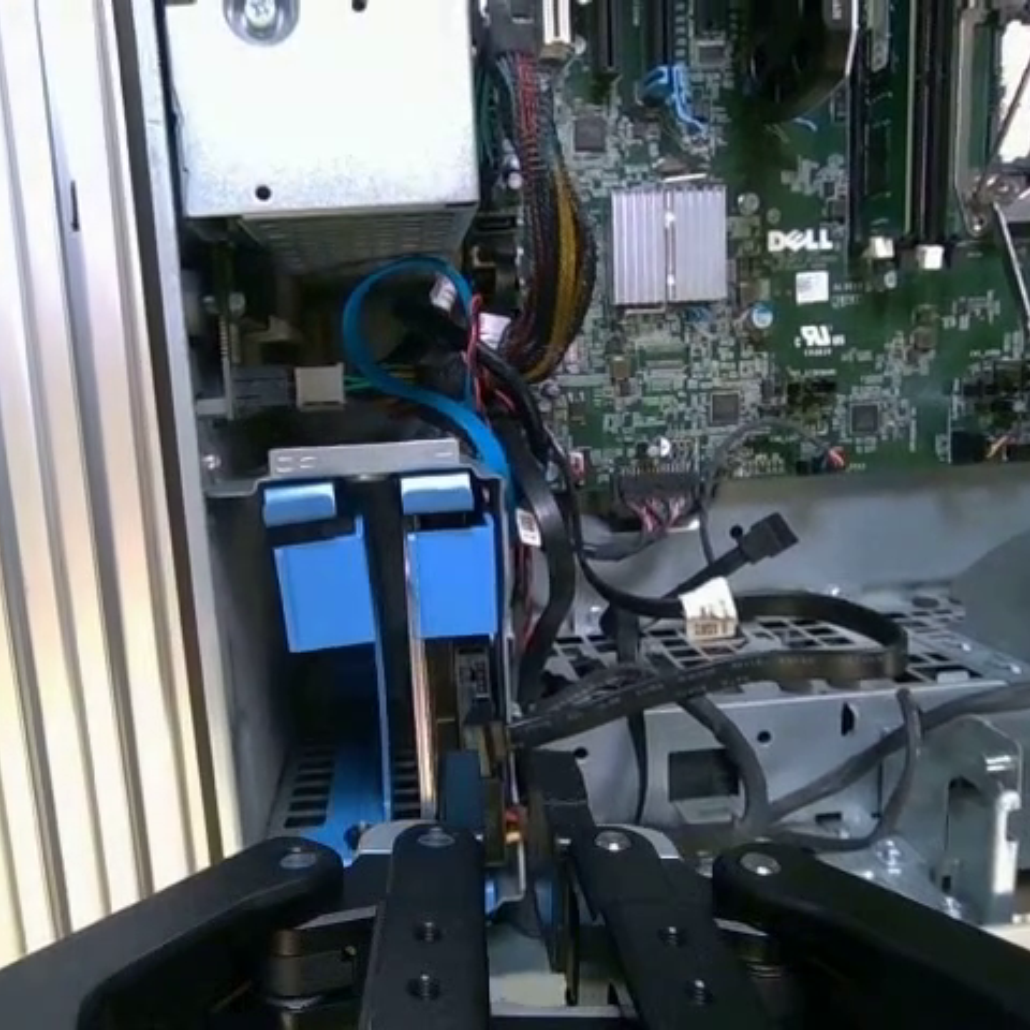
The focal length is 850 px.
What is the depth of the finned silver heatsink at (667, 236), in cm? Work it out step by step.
Physical size ≈ 4.5 cm
Edge pixels: (666, 183), (669, 306)
Size in pixels = √((669 - 666)² + (306 - 183)²) = 123 px
Distance = focal length × physical size / size in pixels = 850 × 4.5 / 123 = 31.1 cm
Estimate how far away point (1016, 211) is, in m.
0.322
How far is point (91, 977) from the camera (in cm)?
8.3
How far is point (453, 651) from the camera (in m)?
0.210
